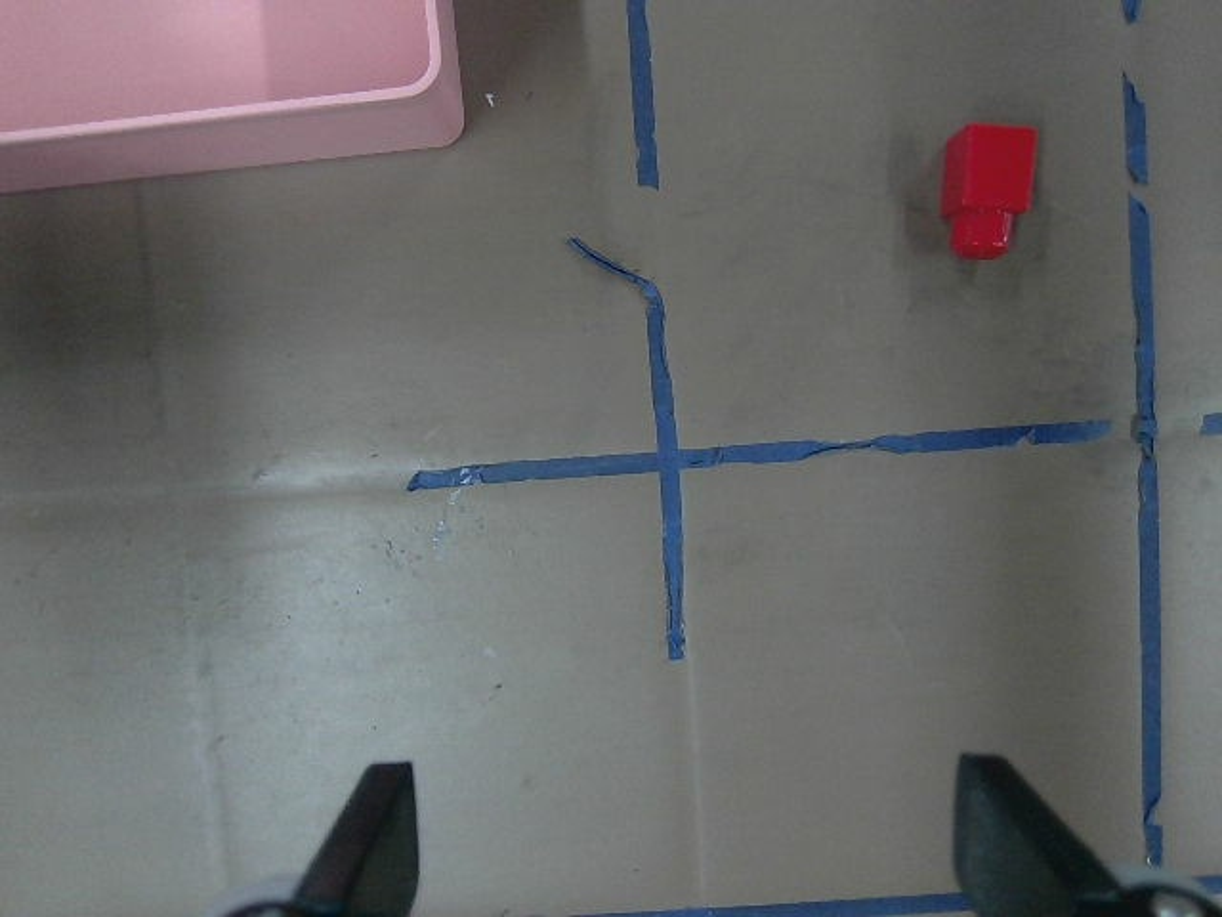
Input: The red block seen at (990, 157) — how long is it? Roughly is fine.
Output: About 6 cm.
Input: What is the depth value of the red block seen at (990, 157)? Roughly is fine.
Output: About 40 cm.
